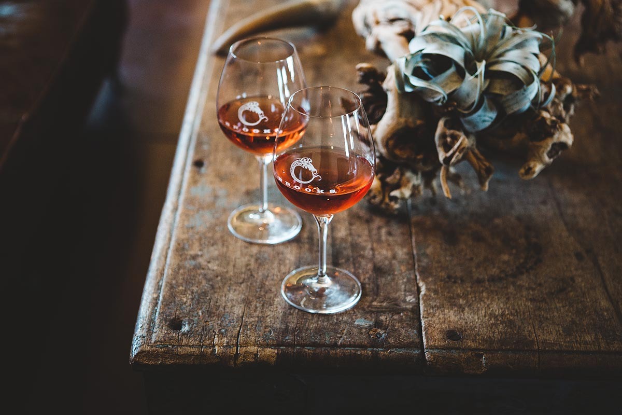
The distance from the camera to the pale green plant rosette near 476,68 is 94 cm.
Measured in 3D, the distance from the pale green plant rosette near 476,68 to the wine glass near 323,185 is 22 cm.
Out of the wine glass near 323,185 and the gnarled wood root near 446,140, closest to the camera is the wine glass.
